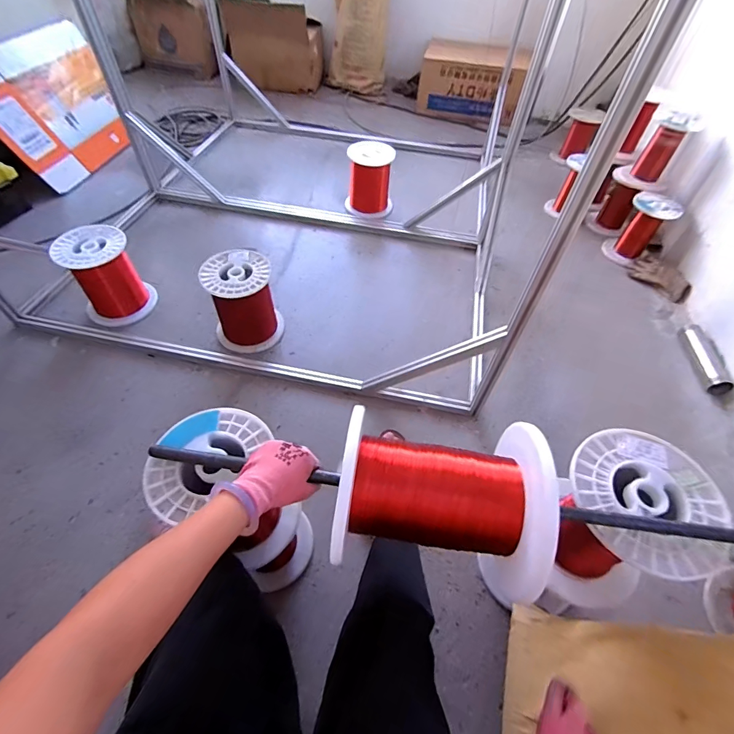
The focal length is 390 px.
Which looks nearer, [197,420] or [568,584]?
[197,420]

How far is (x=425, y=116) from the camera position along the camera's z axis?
2.360 meters

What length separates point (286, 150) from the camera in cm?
204.6

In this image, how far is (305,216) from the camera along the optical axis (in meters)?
1.632

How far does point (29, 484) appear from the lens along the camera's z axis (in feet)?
3.104

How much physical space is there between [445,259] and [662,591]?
1.199 m

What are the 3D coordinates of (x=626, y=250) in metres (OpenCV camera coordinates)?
(1.030, -0.463, 1.543)

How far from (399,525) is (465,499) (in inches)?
3.25

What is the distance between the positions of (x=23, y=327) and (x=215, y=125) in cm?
151.2

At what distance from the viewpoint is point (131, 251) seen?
158.1 centimetres

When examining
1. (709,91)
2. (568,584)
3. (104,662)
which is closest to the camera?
(104,662)

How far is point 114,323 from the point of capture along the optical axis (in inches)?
48.63

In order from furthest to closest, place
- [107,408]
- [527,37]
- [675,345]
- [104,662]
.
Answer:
[527,37]
[675,345]
[107,408]
[104,662]

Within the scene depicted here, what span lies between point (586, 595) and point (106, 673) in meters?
0.679

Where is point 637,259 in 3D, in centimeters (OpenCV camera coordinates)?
(104.7, -41.6, 150.3)

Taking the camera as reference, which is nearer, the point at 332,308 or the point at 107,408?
the point at 107,408

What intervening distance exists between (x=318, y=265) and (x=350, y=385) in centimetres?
58.5

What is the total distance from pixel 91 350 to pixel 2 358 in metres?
0.223

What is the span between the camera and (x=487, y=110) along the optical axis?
2278mm

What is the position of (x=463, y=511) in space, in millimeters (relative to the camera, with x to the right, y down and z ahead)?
(110, 166, 446)

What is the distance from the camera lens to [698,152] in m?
1.428

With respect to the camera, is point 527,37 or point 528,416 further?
point 527,37

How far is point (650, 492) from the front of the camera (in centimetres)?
53.6
